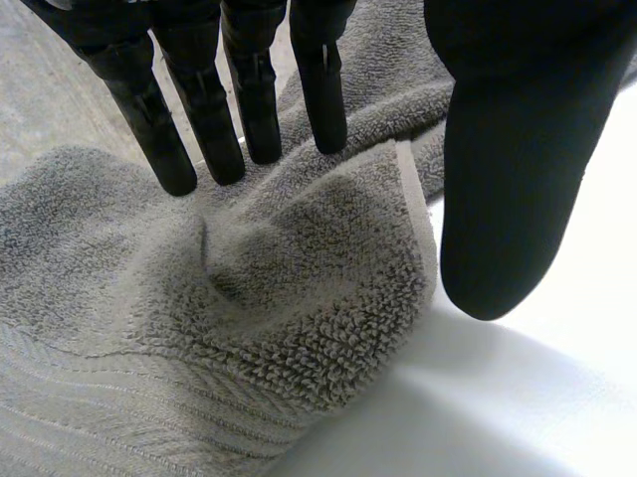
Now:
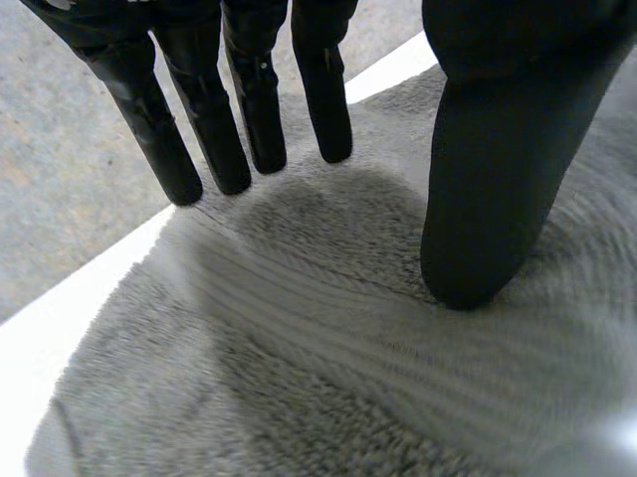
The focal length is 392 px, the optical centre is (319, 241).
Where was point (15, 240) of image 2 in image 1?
out of view
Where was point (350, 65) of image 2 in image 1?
hidden
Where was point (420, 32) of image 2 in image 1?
hidden
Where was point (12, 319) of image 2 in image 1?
out of view
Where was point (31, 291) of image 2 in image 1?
out of view
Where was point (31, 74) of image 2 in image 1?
out of view
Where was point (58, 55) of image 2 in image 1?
out of view
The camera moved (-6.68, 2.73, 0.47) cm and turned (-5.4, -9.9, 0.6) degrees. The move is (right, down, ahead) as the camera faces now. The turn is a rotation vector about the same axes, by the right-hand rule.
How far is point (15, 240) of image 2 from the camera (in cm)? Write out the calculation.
Same point in image 1: out of view, so can't triangulate
Estimated depth ≈ 54.0 cm
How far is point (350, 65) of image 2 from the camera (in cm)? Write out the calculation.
Same point in image 1: hidden, so can't triangulate
Estimated depth ≈ 69.8 cm
